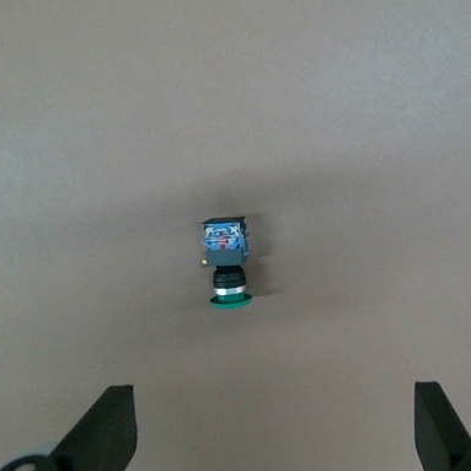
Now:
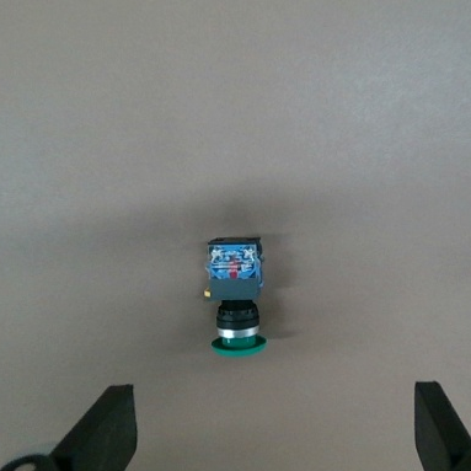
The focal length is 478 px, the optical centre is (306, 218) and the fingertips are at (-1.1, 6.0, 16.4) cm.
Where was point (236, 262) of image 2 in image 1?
[224, 236]
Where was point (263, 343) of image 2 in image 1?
[250, 298]
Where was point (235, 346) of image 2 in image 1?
[228, 300]
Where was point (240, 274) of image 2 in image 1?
[228, 246]
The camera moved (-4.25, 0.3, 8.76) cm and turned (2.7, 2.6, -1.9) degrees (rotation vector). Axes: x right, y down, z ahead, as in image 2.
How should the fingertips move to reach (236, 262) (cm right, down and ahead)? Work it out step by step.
Same point in image 1: (224, 236)
Lens distortion: small
Corrected for the turn = (224, 236) rotated by (-2.7, -2.6, 1.9) degrees = (200, 256)
Disparity in x = 200 - 236 = -36 px
Pixels from centre = 200 - 306 = -106 px
Depth = (focal length * move right - pixels from centre * move ahead) / disparity = (478 * (-4.25) - (-106) * 8.76) / (-36) = (-2031.5 - (-928.56)) / (-36) = -1102.94 / (-36) = 30.6 cm
Right of the camera = (x - centre x) * depth / focal length = (236 - 306) * 30.6 / 478 = -4.5 cm
Down from the camera = (y - centre y) * depth / focal length = (262 - 218) * 30.6 / 478 = 2.8 cm
From the fingertips = (right, down, depth) - fingertips = (-4.5, 2.8, 30.6) - (-1.1, 6.0, 16.4) = (-3.4, -3.2, 14.2) cm
If I closed now, would that point be between the fingertips? no
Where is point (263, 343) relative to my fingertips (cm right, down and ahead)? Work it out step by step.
Same point in image 1: (250, 298)
Lens distortion: small
Corrected for the turn = (250, 298) rotated by (-2.7, -2.6, 1.9) degrees = (224, 320)
Disparity in x = 224 - 263 = -39 px
Pixels from centre = 224 - 306 = -82 px
Depth = (focal length * move right - pixels from centre * move ahead) / disparity = (478 * (-4.25) - (-82) * 8.76) / (-39) = (-2031.5 - (-718.32)) / (-39) = -1313.18 / (-39) = 33.7 cm
Right of the camera = (x - centre x) * depth / focal length = (263 - 306) * 33.7 / 478 = -3.0 cm
Down from the camera = (y - centre y) * depth / focal length = (343 - 218) * 33.7 / 478 = 8.8 cm
From the fingertips = (right, down, depth) - fingertips = (-3.0, 8.8, 33.7) - (-1.1, 6.0, 16.4) = (-1.9, 2.8, 17.3) cm
If I closed now, would that point be between the fingertips? no
